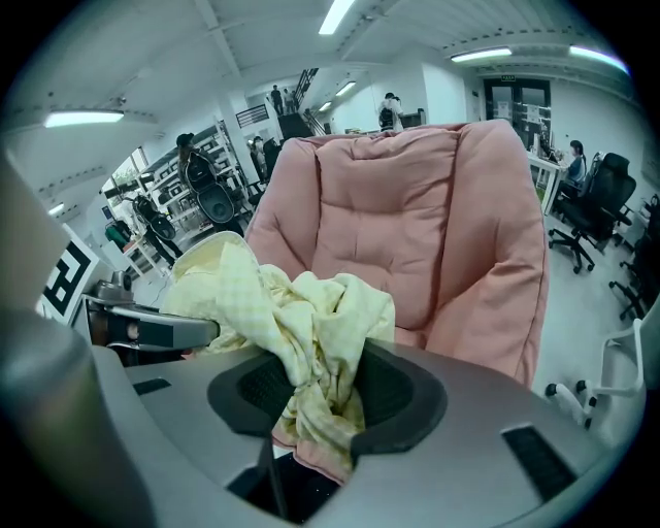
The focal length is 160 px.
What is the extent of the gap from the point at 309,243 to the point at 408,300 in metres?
0.306

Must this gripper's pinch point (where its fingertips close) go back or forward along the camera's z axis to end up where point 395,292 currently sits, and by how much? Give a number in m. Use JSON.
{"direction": "forward", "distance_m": 0.243}

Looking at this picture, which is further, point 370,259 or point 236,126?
point 236,126

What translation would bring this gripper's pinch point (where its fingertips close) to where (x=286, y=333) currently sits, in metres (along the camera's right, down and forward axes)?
(-0.017, -0.011, -0.024)

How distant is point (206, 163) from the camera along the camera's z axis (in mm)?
1370

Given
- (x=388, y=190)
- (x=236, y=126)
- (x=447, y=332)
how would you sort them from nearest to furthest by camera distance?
1. (x=447, y=332)
2. (x=388, y=190)
3. (x=236, y=126)

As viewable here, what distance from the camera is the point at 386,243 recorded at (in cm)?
37.2

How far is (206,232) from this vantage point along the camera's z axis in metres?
2.627

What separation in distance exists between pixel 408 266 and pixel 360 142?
1.090 feet

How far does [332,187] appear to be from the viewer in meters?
0.408

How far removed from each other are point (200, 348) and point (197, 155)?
2.235 m

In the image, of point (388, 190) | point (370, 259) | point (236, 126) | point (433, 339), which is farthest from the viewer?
point (236, 126)

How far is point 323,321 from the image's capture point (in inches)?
3.45

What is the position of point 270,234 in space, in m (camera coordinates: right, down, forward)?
(-0.157, -0.071, 0.411)

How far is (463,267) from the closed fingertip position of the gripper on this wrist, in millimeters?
292

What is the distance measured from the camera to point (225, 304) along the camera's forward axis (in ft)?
0.243

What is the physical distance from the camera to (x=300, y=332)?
8.2 cm

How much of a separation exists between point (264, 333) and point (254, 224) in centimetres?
41.1

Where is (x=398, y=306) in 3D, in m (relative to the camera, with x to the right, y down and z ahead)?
(0.166, 0.109, 0.340)

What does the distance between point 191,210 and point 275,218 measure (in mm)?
3361

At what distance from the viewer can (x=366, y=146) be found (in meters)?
0.331

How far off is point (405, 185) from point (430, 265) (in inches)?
7.36

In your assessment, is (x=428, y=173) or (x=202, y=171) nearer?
(x=428, y=173)

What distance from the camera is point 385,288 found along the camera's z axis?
1.219 feet

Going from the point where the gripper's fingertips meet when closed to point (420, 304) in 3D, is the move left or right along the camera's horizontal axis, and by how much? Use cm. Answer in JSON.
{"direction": "right", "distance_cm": 21.1}

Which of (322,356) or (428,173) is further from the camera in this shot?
(428,173)

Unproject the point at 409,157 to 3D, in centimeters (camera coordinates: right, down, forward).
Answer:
(17.8, -22.4, 28.0)
